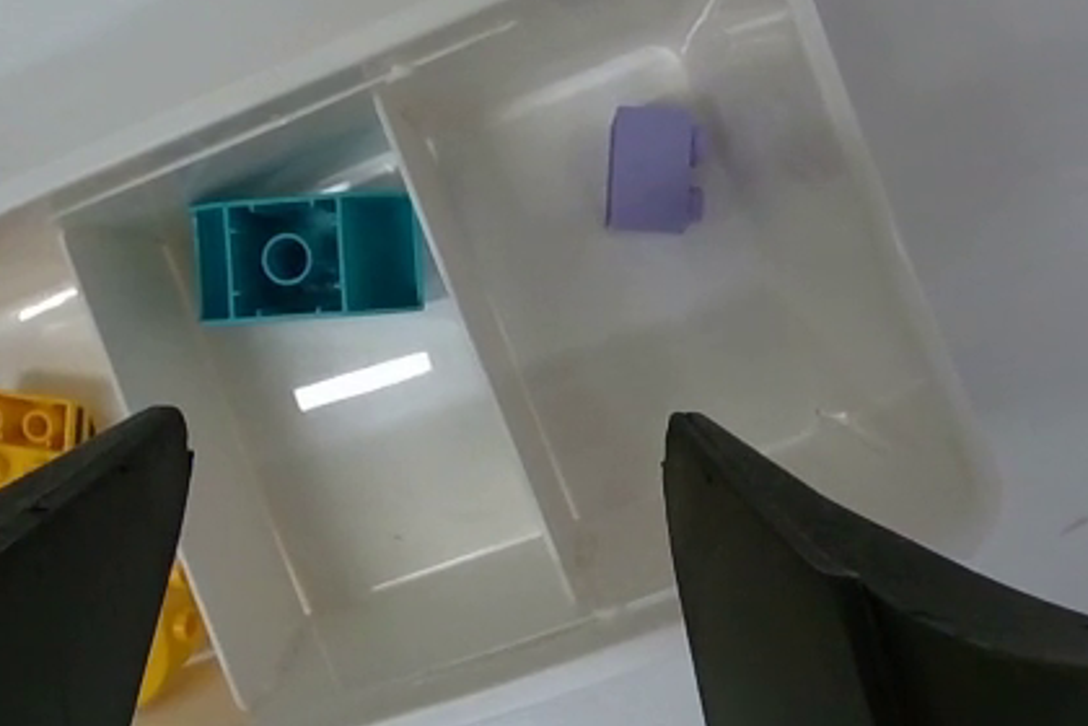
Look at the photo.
Would you mind estimating how wide the square purple brick at pixel [654, 195] is, in centimetres? Use a full sentence. -> The width across the square purple brick at pixel [654, 195] works out to 2.2 centimeters.
Need to know how long the square purple brick at pixel [654, 195] is before moving on. In centimetres, please. Use a full sentence. -> The longest visible dimension of the square purple brick at pixel [654, 195] is 3.2 centimeters.
Compare the wide white plastic tray with the square purple brick at pixel [654, 195]: which one is closer to the camera? Use a full sentence. -> The wide white plastic tray and the square purple brick at pixel [654, 195] differ in depth, and the closer of them is the square purple brick.
How far is the wide white plastic tray at pixel [433, 538] to the square purple brick at pixel [654, 195], in centimetres? Use a full sentence. -> The square purple brick at pixel [654, 195] lies at a distance from the wide white plastic tray at pixel [433, 538] of about 12.2 centimeters.
